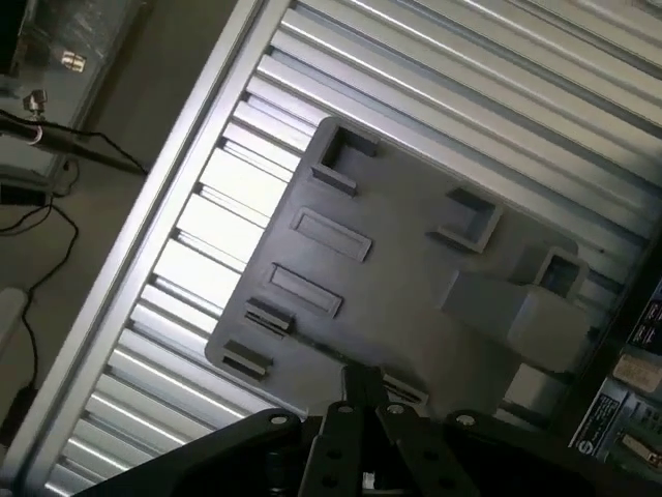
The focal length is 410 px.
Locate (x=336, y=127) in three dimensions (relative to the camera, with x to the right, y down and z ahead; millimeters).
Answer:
(4, -82, 268)

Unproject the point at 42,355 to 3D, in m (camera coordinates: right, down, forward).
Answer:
(-0.839, 0.299, 1.175)

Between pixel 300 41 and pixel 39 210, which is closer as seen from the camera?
pixel 300 41

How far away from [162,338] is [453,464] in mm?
286

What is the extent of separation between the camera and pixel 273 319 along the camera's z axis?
281mm

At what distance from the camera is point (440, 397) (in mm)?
304

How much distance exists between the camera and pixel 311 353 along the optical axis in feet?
1.00

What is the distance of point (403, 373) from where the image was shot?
30.3cm

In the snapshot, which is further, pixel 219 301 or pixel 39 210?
pixel 39 210

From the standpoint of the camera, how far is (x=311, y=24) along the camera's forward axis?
313mm

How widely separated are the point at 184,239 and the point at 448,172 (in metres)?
0.21

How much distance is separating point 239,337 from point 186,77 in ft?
3.47

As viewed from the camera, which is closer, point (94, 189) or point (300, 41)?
point (300, 41)

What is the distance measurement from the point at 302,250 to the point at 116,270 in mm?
146

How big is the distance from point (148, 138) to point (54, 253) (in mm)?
439

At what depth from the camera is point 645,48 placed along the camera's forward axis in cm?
30.5

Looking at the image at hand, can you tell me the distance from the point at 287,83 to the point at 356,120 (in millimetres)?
61

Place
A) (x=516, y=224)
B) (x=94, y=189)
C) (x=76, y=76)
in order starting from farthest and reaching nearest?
(x=94, y=189) > (x=76, y=76) > (x=516, y=224)

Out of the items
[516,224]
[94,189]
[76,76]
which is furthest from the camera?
[94,189]

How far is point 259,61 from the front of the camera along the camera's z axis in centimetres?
31.4

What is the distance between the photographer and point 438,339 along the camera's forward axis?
30.2 cm

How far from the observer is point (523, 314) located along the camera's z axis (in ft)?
0.55

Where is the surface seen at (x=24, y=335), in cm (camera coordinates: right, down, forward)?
(-89.8, 24.3, 118.1)
